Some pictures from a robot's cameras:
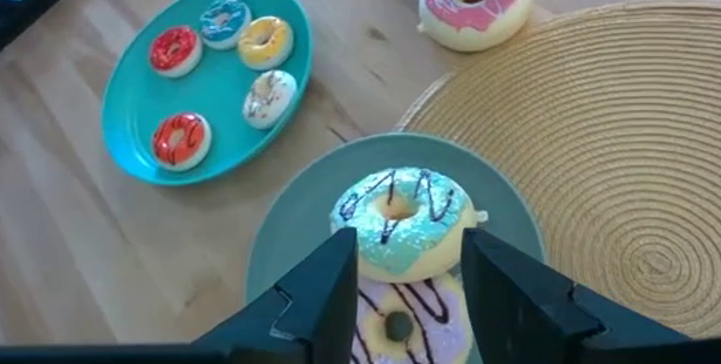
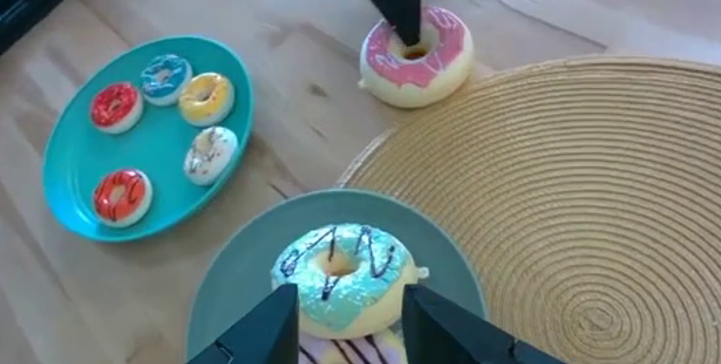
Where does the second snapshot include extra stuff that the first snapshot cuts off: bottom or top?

top

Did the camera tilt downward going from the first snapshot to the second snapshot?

no

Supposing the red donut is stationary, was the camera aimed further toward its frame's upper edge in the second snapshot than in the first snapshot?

yes

